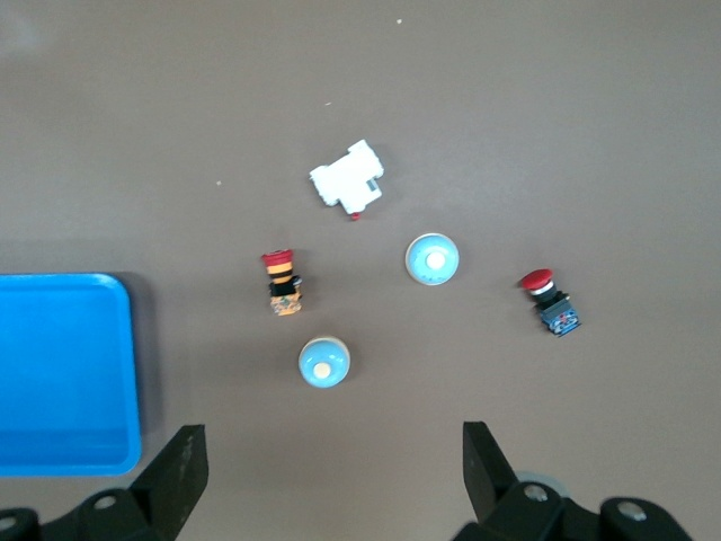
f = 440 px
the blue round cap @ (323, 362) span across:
0.061 m
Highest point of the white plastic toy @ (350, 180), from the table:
0.033 m
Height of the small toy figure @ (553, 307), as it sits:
0.032 m
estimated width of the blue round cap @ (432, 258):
0.063 m
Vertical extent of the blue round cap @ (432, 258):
0.032 m
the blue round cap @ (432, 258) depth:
0.514 m
